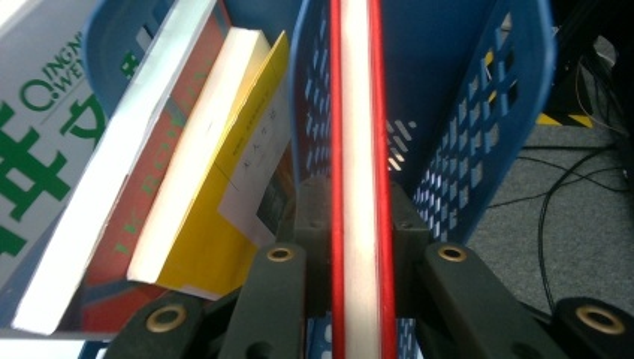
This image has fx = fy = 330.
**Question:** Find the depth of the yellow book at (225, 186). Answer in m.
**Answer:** around 0.164 m

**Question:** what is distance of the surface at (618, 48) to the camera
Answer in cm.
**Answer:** around 109.9 cm

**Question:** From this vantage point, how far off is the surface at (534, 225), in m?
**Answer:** around 0.994 m

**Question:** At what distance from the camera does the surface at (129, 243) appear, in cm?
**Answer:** around 13.0 cm

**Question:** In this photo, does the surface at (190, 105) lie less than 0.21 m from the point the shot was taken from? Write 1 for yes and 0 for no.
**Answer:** 1

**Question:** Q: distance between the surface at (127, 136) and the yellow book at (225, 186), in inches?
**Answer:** around 1.9 in

